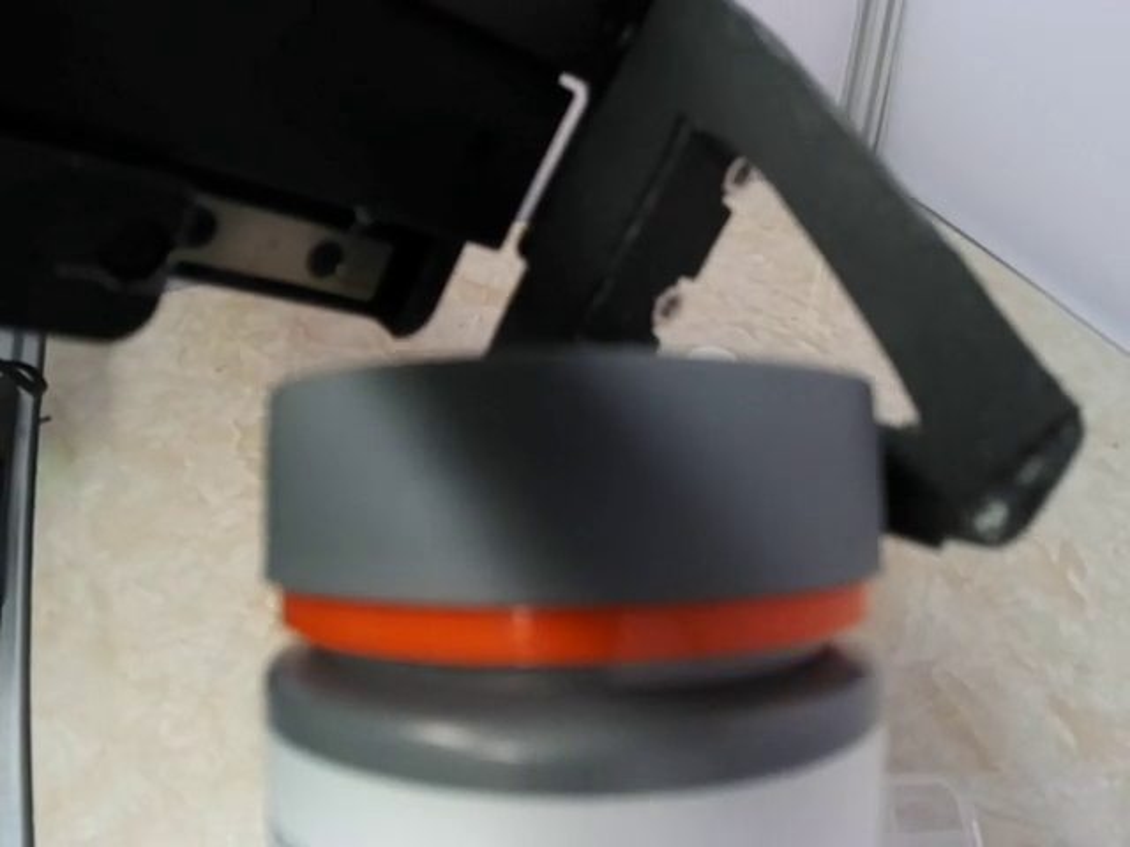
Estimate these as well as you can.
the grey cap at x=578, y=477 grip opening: 1.4 centimeters
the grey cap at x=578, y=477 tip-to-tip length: 4.3 centimeters
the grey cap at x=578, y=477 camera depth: 5.0 centimeters
